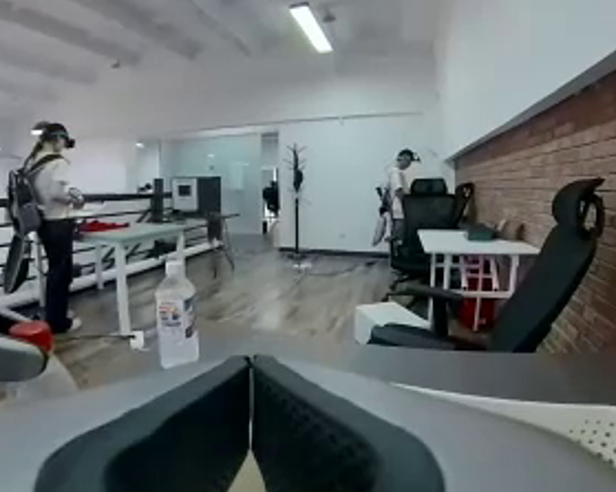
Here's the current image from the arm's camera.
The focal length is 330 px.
**Question:** If you stretched a string from the spot at pixel <495, 98> straight to the spot at pixel <27, 142>, how long would it be, in m?
**Answer:** 6.5

**Question:** Are the camera and the spot at pixel <5, 349> separated by more than 0.08 metres?
**Answer:** Yes

**Question:** Estimate the distance from the camera to the spot at pixel <522, 142>. Report lengths in m.
**Answer:** 1.8

**Question:** What's the distance from my viewpoint to the spot at pixel <140, 91>, in m?
**Answer:** 5.0

**Question:** The spot at pixel <495, 98> and the spot at pixel <341, 25>: which one is nearer to the camera?
**Answer:** spot at pixel <495, 98>

**Question:** What's the as-the-crow-flies distance from the spot at pixel <140, 91> to the spot at pixel <522, 142>, in m?
**Answer:** 5.7

